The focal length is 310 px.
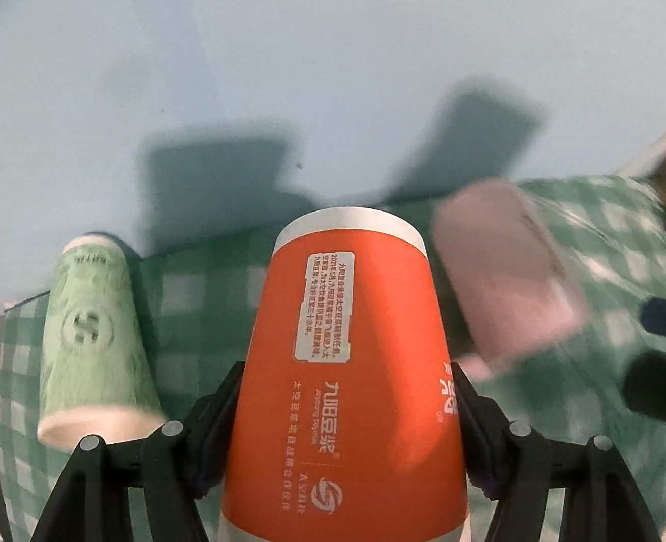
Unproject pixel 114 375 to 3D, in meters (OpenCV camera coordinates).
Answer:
(-0.114, 0.052, 0.125)

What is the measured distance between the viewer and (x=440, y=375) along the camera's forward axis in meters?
0.08

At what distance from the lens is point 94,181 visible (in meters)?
0.14

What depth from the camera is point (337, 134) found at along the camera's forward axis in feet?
0.55

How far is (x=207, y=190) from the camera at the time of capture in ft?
0.60

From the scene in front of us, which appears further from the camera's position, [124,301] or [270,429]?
[124,301]

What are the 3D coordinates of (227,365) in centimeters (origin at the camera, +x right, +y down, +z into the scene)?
(-6.8, 6.0, 18.6)

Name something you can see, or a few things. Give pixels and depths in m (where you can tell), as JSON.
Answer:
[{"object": "mug", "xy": [504, 271], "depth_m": 0.139}, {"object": "green checked cloth", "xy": [621, 327]}, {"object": "orange paper cup", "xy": [347, 388], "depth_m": 0.068}, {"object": "green patterned paper cup", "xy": [93, 337], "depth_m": 0.131}]

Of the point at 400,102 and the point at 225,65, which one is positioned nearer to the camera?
the point at 225,65

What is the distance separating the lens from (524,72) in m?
0.13

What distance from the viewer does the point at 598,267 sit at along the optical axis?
0.20 m

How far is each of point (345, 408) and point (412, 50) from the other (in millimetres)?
156

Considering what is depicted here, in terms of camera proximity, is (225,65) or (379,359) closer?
(379,359)

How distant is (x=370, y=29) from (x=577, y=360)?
0.25 metres

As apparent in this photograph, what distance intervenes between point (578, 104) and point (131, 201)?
32.4 centimetres

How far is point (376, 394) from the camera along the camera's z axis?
0.07 metres

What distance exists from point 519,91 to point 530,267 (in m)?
0.12

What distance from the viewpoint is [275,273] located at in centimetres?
10.0
